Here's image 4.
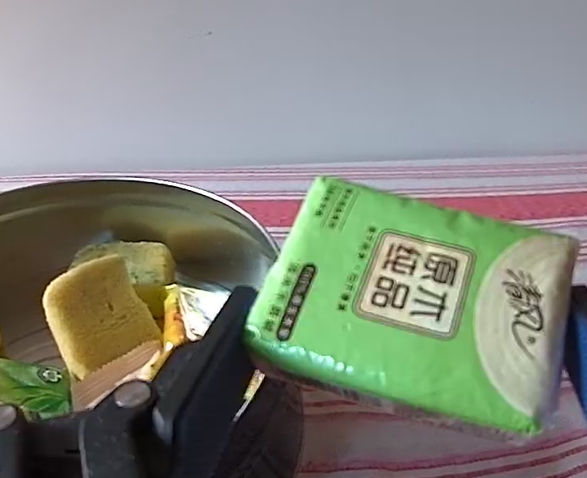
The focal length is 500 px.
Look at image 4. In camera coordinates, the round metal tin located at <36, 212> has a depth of 29.7 cm.
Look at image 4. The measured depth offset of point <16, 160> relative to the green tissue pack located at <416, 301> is 41.6 cm.
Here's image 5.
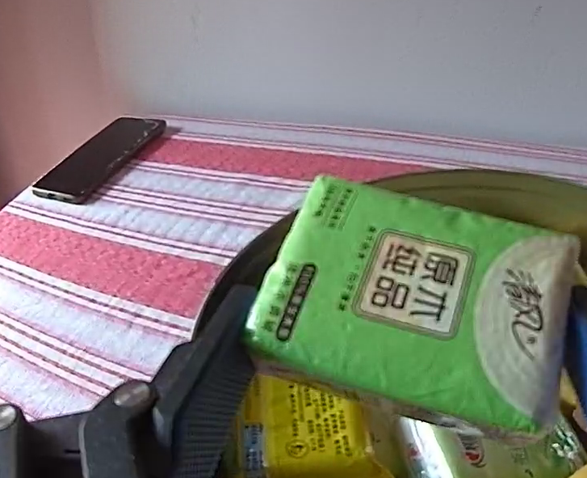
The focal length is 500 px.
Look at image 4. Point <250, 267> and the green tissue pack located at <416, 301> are 17.1 cm apart.
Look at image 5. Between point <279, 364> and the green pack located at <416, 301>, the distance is 3.1 cm.
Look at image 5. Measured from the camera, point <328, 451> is 15.8 cm away.
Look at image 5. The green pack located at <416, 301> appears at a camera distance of 9.8 cm.
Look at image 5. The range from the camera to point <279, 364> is 10.2 cm.
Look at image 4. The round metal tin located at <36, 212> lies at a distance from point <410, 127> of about 35.7 cm.
